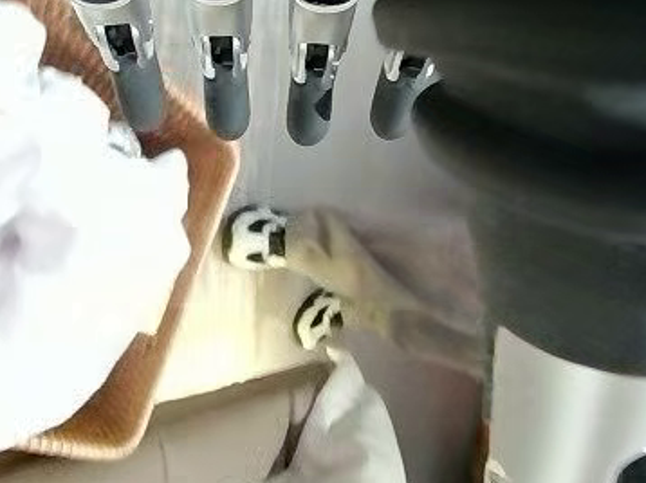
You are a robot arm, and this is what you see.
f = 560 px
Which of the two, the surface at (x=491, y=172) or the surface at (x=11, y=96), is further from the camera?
The surface at (x=11, y=96) is the more distant one.
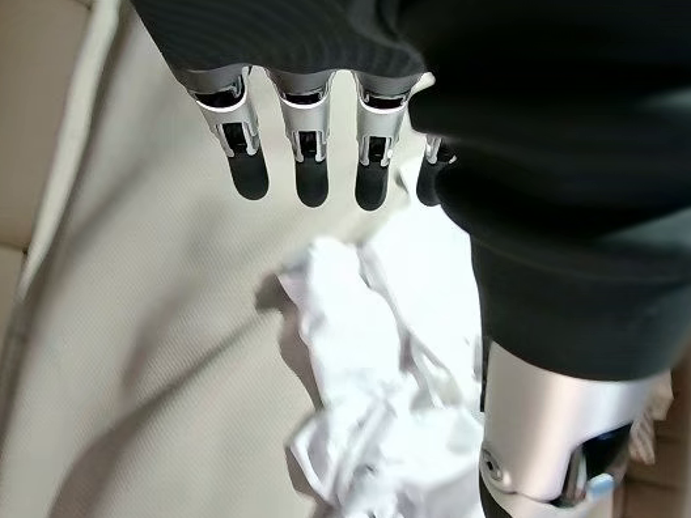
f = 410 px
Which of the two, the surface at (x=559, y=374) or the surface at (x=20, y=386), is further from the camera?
The surface at (x=20, y=386) is the more distant one.
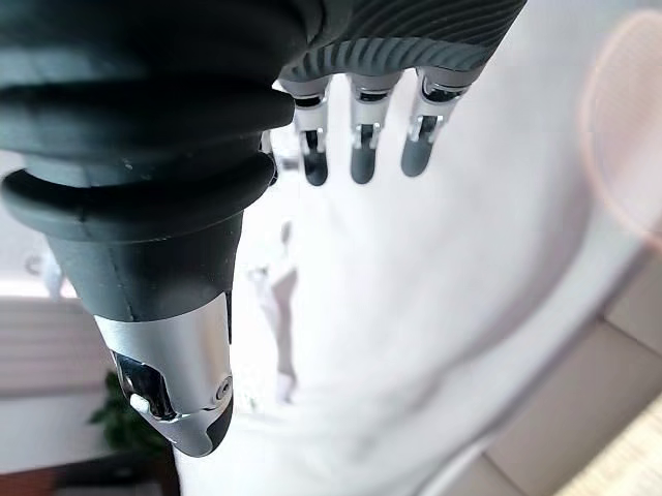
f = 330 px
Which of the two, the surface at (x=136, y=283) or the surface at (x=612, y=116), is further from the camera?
The surface at (x=612, y=116) is the more distant one.
